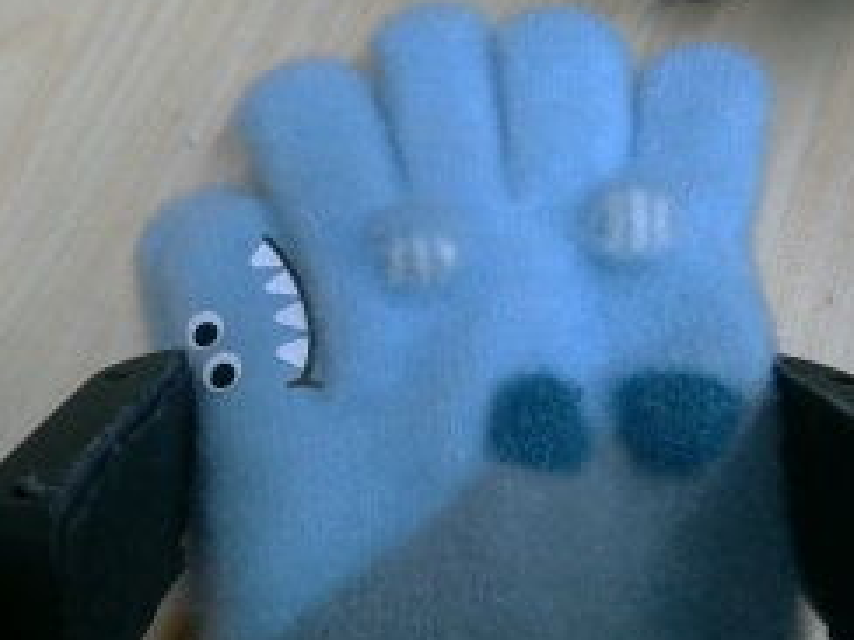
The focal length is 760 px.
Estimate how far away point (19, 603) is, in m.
0.062
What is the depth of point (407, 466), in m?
0.077
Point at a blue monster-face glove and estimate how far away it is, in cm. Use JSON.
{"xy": [467, 320], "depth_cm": 8.2}
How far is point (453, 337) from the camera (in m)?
0.081
